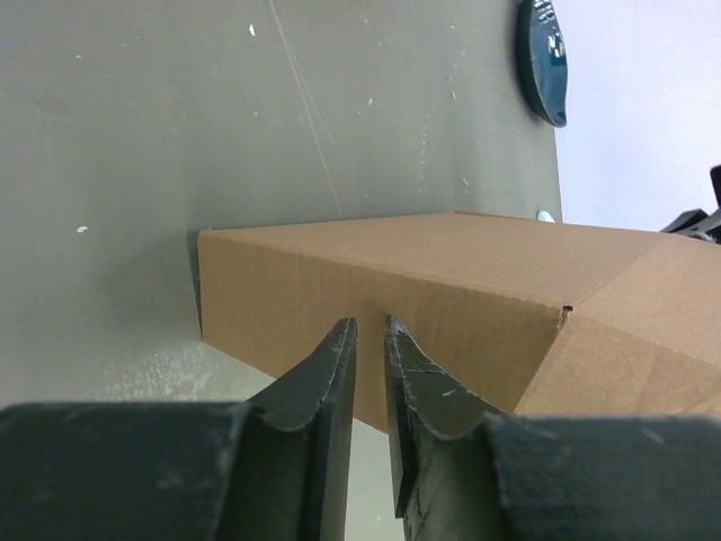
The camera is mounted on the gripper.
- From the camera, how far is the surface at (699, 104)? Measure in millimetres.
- 636 mm
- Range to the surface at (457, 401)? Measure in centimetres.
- 7.9 cm
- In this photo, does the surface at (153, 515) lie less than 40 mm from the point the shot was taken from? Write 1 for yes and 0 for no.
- 1
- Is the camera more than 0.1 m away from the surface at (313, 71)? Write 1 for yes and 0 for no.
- 1
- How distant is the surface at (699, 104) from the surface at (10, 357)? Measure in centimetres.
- 82.8 cm
